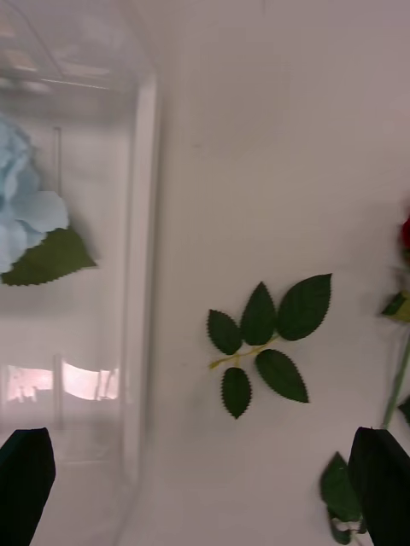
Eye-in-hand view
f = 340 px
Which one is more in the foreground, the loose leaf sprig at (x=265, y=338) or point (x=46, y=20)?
point (x=46, y=20)
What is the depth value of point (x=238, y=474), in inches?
13.7 inches
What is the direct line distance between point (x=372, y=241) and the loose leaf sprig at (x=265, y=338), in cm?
14.1 centimetres
